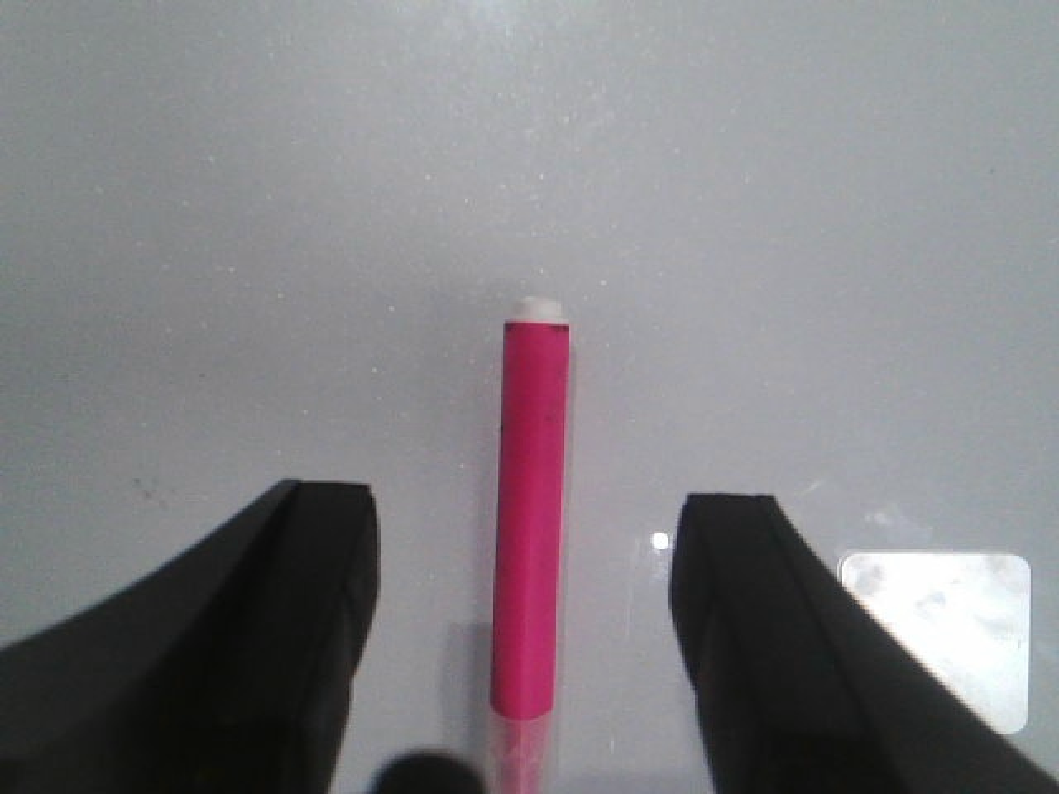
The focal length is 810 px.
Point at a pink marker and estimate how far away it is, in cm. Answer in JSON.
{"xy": [538, 331], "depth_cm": 18.2}
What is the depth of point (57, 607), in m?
0.208
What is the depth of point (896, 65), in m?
0.193
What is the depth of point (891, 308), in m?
0.193
